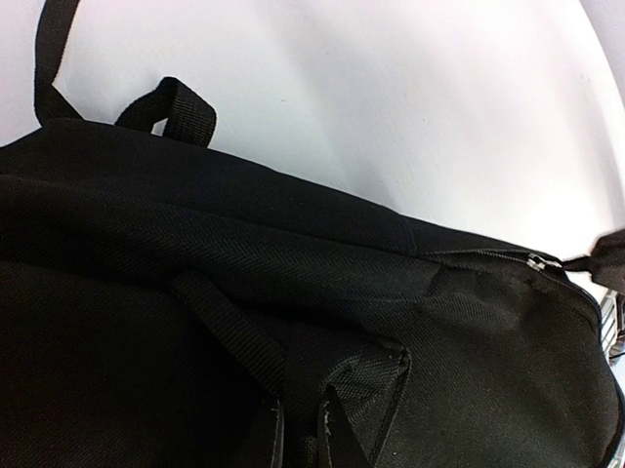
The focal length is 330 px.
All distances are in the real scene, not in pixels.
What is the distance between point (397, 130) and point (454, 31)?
0.128 metres

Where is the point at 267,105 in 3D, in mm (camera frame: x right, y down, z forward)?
(-24, -78, 203)

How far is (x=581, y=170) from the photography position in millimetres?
308

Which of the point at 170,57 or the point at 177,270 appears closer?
the point at 177,270

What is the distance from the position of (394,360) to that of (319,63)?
0.636 feet

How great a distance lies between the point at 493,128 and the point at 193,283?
0.282 m

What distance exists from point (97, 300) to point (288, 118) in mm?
159

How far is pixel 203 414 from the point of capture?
0.094 m

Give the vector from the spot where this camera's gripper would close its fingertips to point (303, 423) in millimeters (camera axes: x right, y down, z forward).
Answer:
(-1, 0, -17)

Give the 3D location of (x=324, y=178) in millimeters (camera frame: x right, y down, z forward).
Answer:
(13, -32, 216)

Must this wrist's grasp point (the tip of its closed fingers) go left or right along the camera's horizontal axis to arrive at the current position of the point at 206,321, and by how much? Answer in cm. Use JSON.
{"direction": "left", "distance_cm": 2.9}

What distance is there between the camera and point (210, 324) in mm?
92

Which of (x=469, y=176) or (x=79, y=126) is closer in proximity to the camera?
(x=79, y=126)

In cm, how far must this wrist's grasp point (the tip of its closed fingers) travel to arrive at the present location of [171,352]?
4.5

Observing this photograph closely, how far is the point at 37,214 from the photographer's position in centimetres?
8.9

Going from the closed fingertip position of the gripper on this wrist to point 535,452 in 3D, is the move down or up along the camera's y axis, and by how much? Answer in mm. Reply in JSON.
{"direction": "down", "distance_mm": 73}

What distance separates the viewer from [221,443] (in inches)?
3.59

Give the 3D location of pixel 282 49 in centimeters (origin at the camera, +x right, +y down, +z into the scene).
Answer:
(-1.5, -12.2, 20.4)

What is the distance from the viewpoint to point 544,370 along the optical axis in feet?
0.422

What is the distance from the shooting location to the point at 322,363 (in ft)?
0.278

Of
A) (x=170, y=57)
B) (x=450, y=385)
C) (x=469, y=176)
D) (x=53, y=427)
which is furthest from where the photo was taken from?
(x=469, y=176)

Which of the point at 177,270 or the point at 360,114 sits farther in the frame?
the point at 360,114

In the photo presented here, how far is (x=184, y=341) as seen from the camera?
3.91 inches

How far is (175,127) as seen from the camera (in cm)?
15.4

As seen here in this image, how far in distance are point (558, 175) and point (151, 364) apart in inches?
15.62

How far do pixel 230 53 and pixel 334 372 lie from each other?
19.8cm

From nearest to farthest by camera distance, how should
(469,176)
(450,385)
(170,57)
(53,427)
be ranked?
(53,427)
(450,385)
(170,57)
(469,176)
